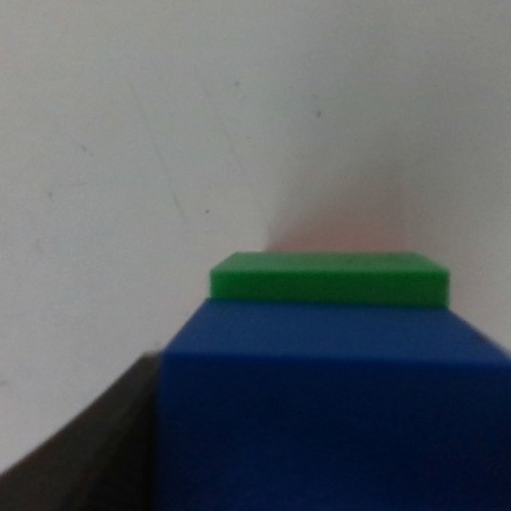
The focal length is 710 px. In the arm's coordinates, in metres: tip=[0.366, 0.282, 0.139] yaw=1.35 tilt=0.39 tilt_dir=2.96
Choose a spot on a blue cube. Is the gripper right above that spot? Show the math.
Blue cube: at (341, 406)
Where the gripper would land: (324, 423)
Error right in the image ≈ 0.002 m
Error up in the image ≈ 0.008 m
Image right, in the arm's axes = (cos(yaw), sin(yaw)) = (cos(1.35), sin(1.35)) = (0.219, 0.976)
Image up, in the arm's axes = (-sin(yaw), cos(yaw)) = (-0.976, 0.219)
Move = error right × image right + error up × image up = 0.002 × (0.219, 0.976) + 0.008 × (-0.976, 0.219) = (-0.007, 0.004) m
New position = tip + move = (0.366, 0.282) + (-0.007, 0.004) = (0.359, 0.286) m
Length of the move = √((-0.007)² + 0.004²) = 0.008 m
Lined up (within 0.02 m)? 0.008 < 0.02, so yes
